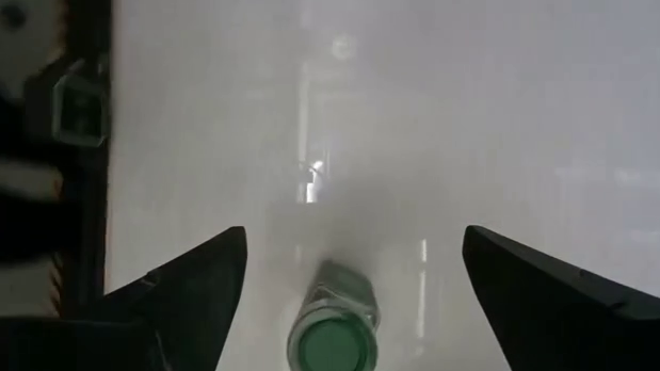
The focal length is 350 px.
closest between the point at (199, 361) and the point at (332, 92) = The point at (199, 361).
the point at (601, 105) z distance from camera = 10.6 inches.
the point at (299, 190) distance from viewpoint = 11.0 inches.
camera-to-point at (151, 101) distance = 11.4 inches.
